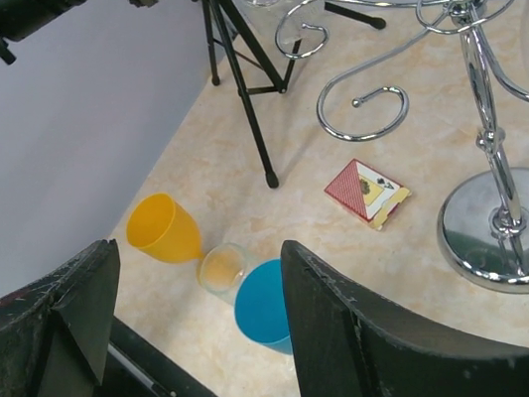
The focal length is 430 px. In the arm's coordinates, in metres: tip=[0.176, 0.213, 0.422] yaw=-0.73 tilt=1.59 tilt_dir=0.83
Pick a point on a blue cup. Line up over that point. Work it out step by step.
Blue cup: at (258, 304)
Going straight down, the gripper lands: below the picture
Gap right in the picture: about -0.098 m
Gap up in the picture: about 0.111 m
Picture right, in the arm's axes = (cos(yaw), sin(yaw)) = (cos(-0.73), sin(-0.73)) = (0.745, -0.667)
Picture up, in the arm's axes = (-sin(yaw), cos(yaw)) = (0.667, 0.745)
Move = gap right * picture right + gap up * picture up = -0.098 * (0.745, -0.667) + 0.111 * (0.667, 0.745) = (0.001, 0.148) m
New position = tip + move = (0.176, 0.213) + (0.001, 0.148) = (0.177, 0.361) m
Distance to move = sqrt(0.001^2 + 0.148^2) = 0.148 m
Lined up before the move (within 0.02 m)? 0.148 >= 0.02, so no
